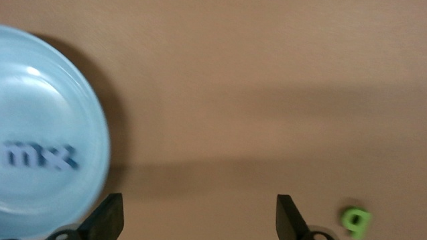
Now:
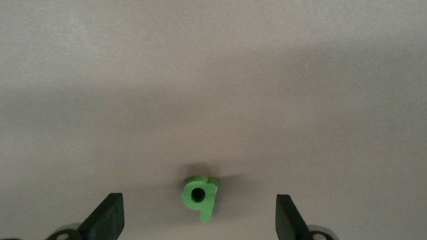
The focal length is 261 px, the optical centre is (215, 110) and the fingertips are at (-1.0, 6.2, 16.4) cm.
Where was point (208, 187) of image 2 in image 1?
[363, 214]
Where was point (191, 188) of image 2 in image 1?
[351, 214]
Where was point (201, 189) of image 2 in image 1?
[357, 215]
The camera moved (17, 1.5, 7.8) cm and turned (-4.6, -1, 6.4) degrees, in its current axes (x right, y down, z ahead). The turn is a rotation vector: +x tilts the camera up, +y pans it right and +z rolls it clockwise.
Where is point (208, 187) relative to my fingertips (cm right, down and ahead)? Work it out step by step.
In image 1: (363, 214)
Lens distortion: small
Without the rotation = (363, 214) rotated by (4.6, 1, -6.4) degrees = (375, 174)
Disparity in x = 375 - 208 = 167 px
Pixels from centre = 375 - 215 = 160 px
Depth = (focal length × move right - pixels from centre × move ahead) / disparity = (261 × 17 - 160 × 7.8) / 167 = (4437 - 1248) / 167 = 3189 / 167 = 19.1 cm
Right of the camera = (x - centre x) × depth / focal length = (208 - 215) × 19.1 / 261 = -0.5 cm
Down from the camera = (y - centre y) × depth / focal length = (187 - 110) × 19.1 / 261 = 5.6 cm
Offset = (right, down, depth) - fingertips = (-0.5, 5.6, 19.1) - (-1.0, 6.2, 16.4) = (0.5, -0.6, 2.7) cm
Is that point where the fingertips would close? no
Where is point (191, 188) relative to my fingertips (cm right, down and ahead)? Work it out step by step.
In image 1: (351, 214)
Lens distortion: small
Without the rotation = (351, 214) rotated by (4.6, 1, -6.4) degrees = (363, 176)
Disparity in x = 363 - 191 = 172 px
Pixels from centre = 363 - 215 = 148 px
Depth = (focal length × move right - pixels from centre × move ahead) / disparity = (261 × 17 - 148 × 7.8) / 172 = (4437 - 1154.4) / 172 = 3282.6 / 172 = 19.1 cm
Right of the camera = (x - centre x) × depth / focal length = (191 - 215) × 19.1 / 261 = -1.8 cm
Down from the camera = (y - centre y) × depth / focal length = (188 - 110) × 19.1 / 261 = 5.7 cm
Offset = (right, down, depth) - fingertips = (-1.8, 5.7, 19.1) - (-1.0, 6.2, 16.4) = (-0.8, -0.5, 2.7) cm
Is that point where the fingertips would close? no
